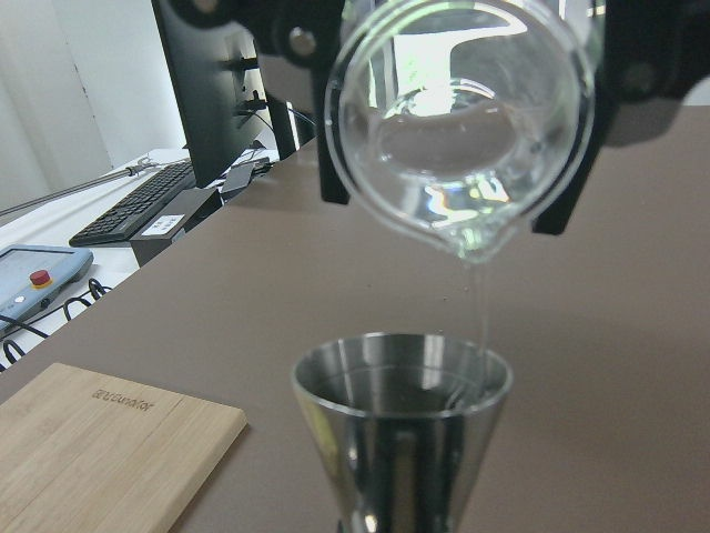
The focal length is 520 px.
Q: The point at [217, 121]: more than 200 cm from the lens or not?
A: no
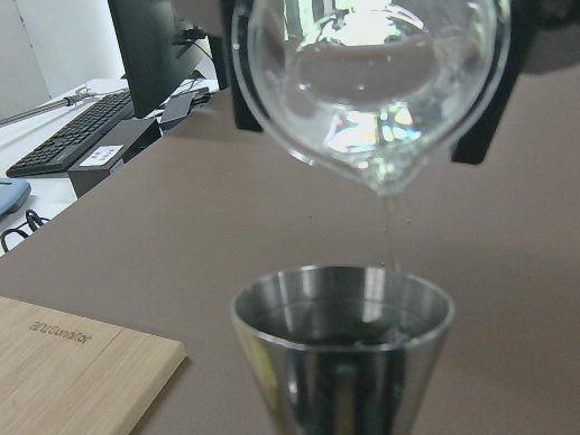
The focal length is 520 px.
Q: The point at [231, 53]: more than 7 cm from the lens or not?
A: yes
